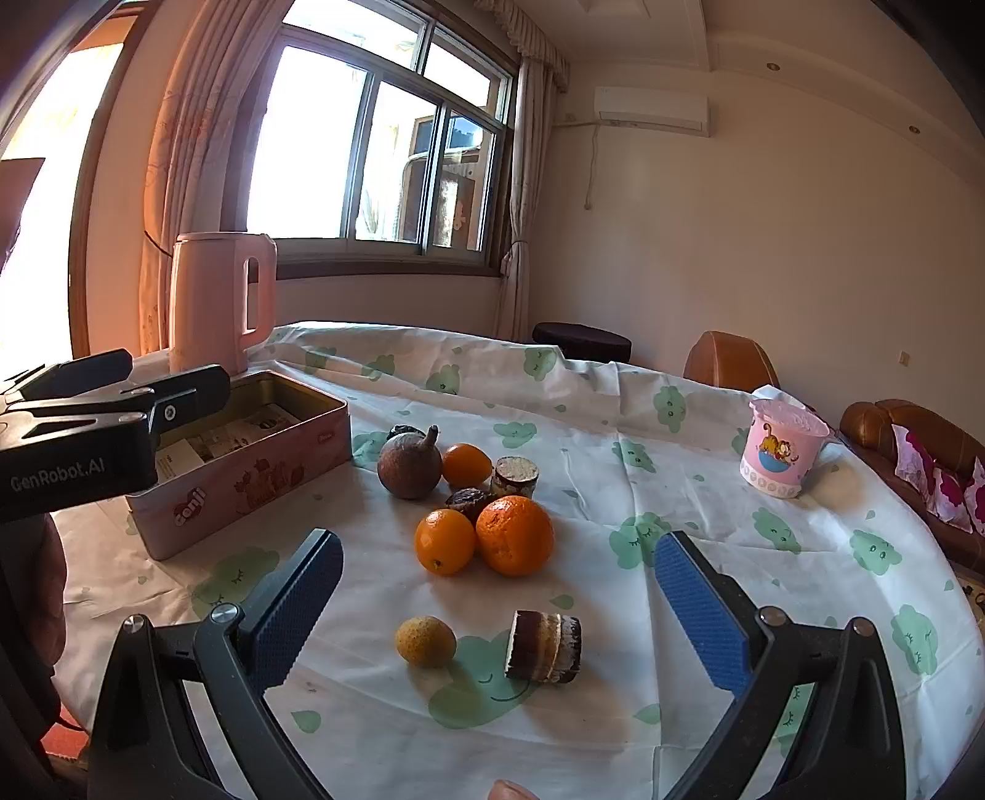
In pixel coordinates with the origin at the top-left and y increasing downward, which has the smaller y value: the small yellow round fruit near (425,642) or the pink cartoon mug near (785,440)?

the pink cartoon mug

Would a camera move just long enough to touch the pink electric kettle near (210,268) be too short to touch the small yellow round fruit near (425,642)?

no

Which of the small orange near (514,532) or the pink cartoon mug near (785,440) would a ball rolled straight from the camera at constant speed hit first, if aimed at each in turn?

the small orange

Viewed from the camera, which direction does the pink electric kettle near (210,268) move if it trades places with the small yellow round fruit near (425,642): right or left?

right

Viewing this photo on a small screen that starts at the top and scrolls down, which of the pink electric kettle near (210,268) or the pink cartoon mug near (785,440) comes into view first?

the pink electric kettle

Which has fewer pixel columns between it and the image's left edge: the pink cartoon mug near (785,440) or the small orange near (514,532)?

the small orange

